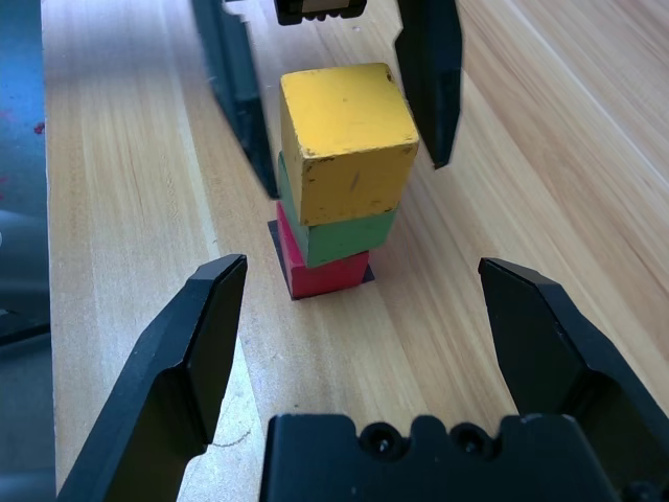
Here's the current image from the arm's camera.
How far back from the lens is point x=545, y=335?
I'd say 3.7 in.
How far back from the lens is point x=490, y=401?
I'd say 8.1 in.
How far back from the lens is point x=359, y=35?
I'd say 13.6 in.
